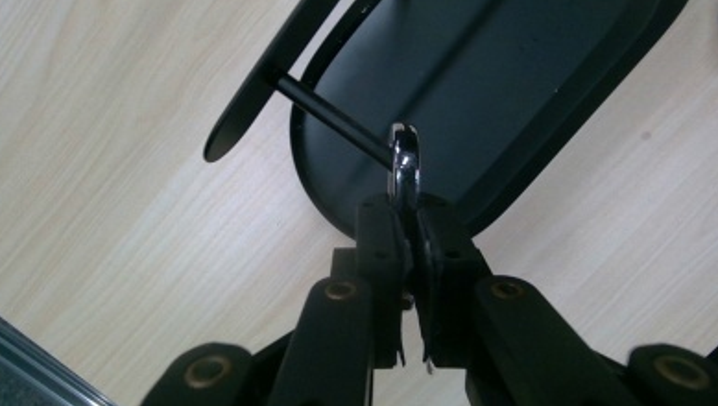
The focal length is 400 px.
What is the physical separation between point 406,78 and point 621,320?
9.21 inches

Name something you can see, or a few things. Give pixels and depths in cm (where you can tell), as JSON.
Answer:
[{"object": "thin peg", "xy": [331, 119]}, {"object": "small silver metal ring", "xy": [403, 167]}, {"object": "tray", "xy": [525, 91], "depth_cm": 26.7}]

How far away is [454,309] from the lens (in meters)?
0.08

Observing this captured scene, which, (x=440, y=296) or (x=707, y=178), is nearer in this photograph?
(x=440, y=296)

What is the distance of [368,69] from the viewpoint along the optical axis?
266 mm

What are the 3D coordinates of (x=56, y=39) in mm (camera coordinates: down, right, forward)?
(-108, -200, 264)

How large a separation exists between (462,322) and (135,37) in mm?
282

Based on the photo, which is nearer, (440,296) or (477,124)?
(440,296)

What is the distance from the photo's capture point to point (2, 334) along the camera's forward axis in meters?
0.29

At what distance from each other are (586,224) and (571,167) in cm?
4.2

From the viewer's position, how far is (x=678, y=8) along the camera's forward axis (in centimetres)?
25.6

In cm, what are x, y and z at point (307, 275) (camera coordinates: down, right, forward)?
(5.2, -3.7, 28.6)

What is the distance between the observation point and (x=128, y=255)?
11.20 inches

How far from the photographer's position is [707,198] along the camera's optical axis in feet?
0.90

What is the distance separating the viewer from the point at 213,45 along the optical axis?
264 mm

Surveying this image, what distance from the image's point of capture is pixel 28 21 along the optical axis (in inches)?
10.35

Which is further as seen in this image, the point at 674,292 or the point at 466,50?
the point at 674,292

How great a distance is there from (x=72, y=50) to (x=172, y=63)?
6.6 cm
